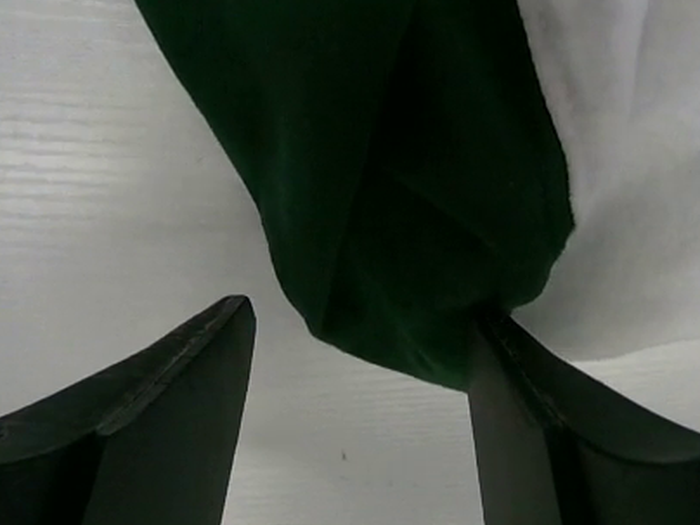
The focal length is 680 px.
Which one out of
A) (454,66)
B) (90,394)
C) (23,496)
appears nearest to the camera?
(23,496)

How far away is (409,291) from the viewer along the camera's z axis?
5.81 inches

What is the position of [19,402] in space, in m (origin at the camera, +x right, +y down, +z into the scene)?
(-0.091, 0.039, 0.192)

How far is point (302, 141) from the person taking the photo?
0.138 m

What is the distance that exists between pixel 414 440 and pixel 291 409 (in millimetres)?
43

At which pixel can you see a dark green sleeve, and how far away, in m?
[335, 70], 0.130 m

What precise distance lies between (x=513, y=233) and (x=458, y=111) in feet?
0.088

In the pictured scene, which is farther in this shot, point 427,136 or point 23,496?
point 427,136

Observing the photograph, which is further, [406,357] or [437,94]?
[406,357]

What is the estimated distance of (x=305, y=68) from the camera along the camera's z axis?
131 millimetres

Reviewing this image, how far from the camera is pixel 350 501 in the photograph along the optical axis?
0.755 feet

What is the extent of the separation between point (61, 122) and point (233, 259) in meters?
0.052

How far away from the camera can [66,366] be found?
0.188 meters

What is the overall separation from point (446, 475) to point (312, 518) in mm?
47

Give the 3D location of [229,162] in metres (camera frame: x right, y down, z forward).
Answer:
(-0.029, -0.024, 0.164)

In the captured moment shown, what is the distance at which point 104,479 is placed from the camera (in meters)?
0.077

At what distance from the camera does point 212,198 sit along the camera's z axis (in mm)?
169

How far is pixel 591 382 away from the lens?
95 mm
